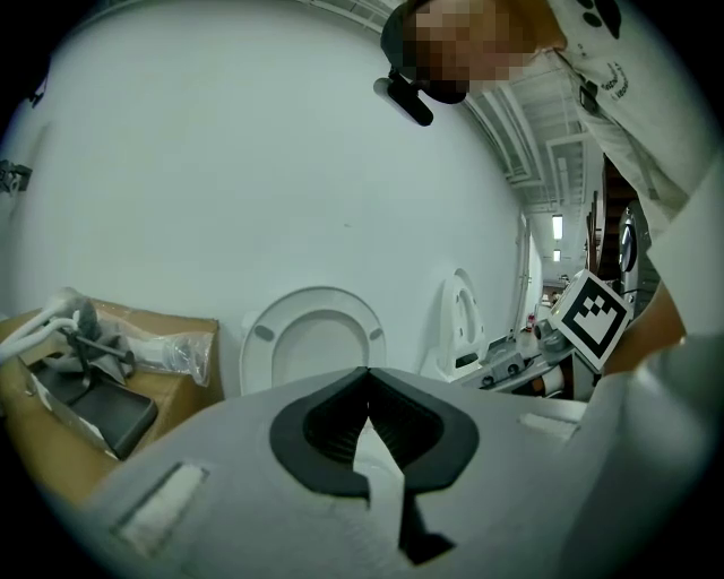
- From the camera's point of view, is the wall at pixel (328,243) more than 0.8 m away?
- No.
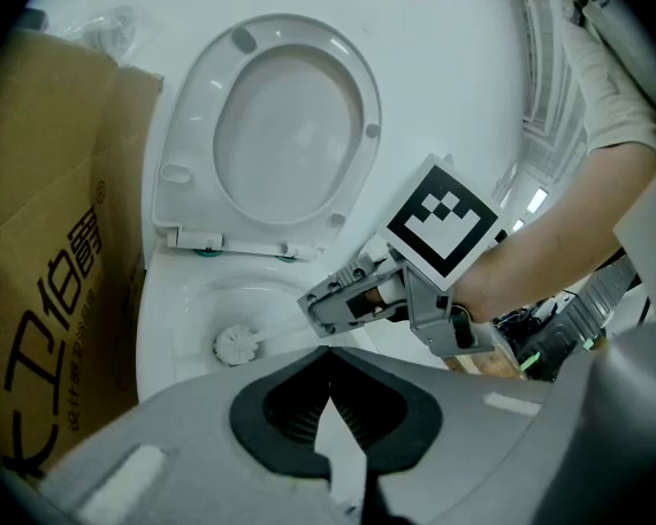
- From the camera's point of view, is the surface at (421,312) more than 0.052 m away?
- Yes.
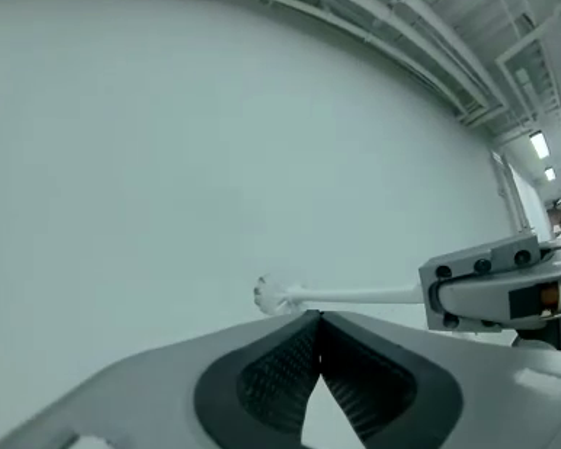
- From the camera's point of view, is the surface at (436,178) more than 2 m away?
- No.
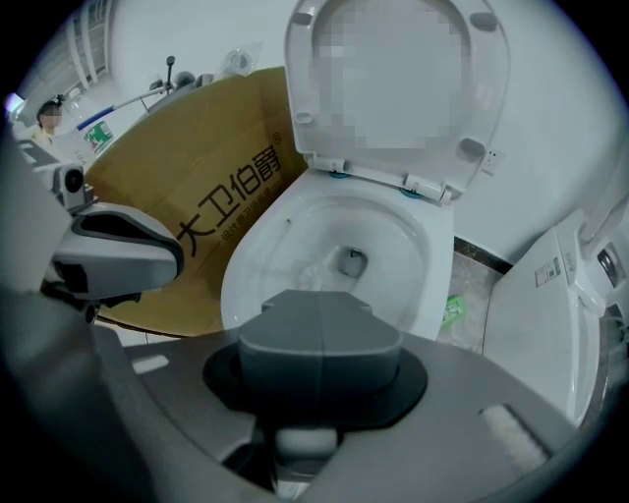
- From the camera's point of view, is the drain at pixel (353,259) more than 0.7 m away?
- No.
